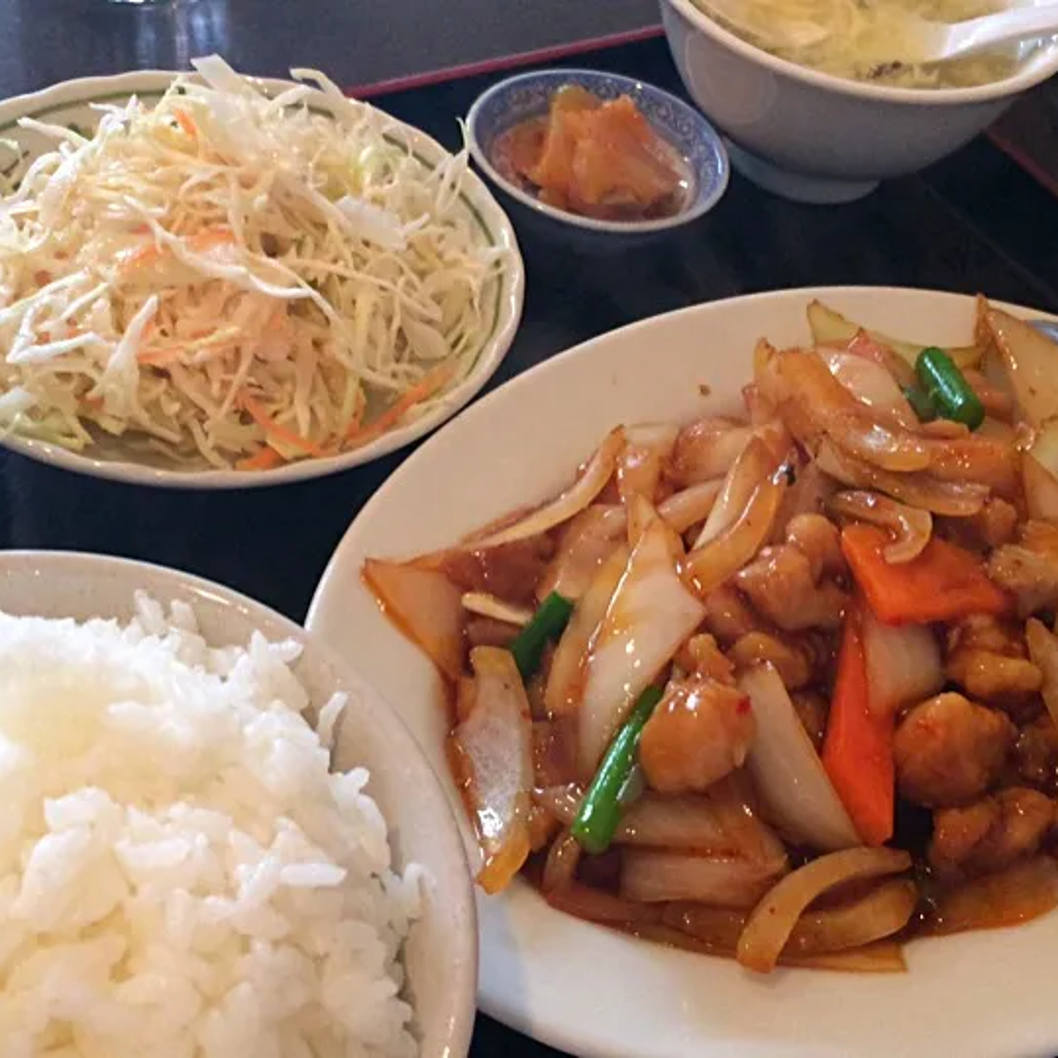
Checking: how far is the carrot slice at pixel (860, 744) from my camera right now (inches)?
14.0

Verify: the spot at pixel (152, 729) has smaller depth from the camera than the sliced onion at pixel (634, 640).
Yes.

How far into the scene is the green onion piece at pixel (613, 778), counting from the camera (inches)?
13.7

